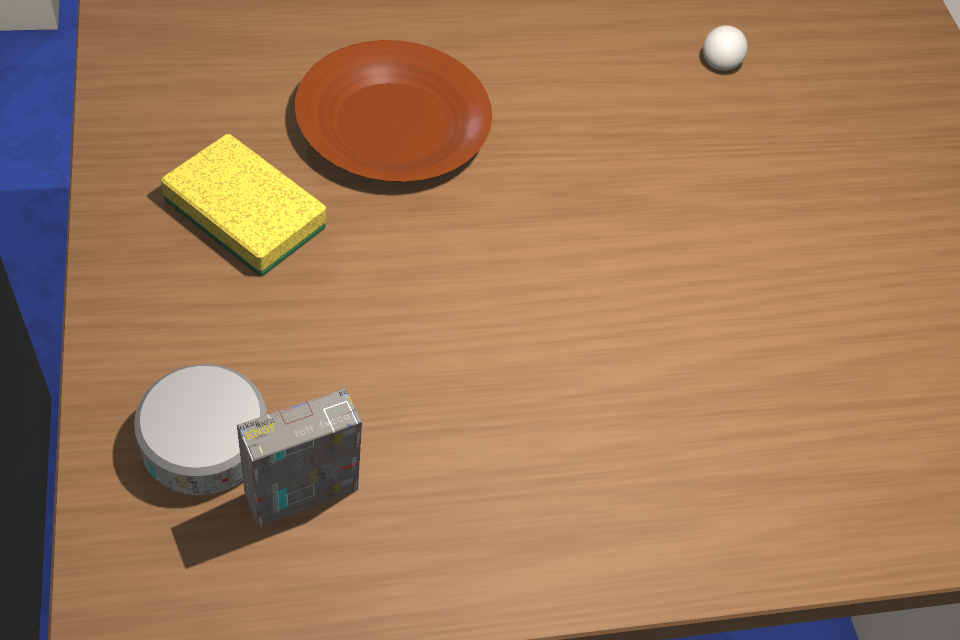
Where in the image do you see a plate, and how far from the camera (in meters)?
[393,110], 0.985 meters

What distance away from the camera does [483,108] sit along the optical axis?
0.978 m

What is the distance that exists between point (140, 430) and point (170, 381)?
0.040m

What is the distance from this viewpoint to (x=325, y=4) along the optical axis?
1058mm

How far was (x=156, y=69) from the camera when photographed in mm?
987

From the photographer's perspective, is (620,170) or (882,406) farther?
(620,170)

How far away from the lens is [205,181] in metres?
0.889

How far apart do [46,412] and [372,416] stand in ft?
2.880

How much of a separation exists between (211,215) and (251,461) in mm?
254

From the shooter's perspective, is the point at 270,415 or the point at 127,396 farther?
the point at 127,396

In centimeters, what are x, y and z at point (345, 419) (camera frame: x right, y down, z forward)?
(-8.2, 6.1, 70.8)

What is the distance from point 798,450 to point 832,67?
0.424m

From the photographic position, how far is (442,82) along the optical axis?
100.2 centimetres

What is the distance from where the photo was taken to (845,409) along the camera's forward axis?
86.6cm

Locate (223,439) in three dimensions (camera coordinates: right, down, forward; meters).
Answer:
(-0.166, 0.078, 0.754)

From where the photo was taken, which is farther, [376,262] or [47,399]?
[47,399]

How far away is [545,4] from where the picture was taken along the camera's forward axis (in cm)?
109.3

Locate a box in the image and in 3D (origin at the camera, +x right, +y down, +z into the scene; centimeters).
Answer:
[300,456], at (-10.9, 8.3, 70.8)

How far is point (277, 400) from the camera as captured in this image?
0.816 metres
